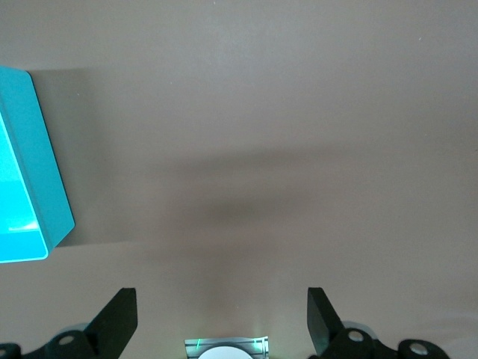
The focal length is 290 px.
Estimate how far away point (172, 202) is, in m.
0.569
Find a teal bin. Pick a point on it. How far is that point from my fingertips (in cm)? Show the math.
Where the fingertips would meet: at (223, 292), depth ~ 16.4 cm
Teal bin: at (35, 212), depth ~ 46.4 cm
Ahead = object depth - fingertip depth = 46.4 - 16.4 = 30.0 cm
Right of the fingertips ~ -32.2 cm
Down from the fingertips ~ -1.4 cm
Straight-line distance = sqrt(ahead**2 + right**2 + down**2) = sqrt(30.0**2 + (-32.2)**2 + (-1.4)**2) = 44.0 cm
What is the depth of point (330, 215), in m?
0.576
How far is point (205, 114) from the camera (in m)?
0.515
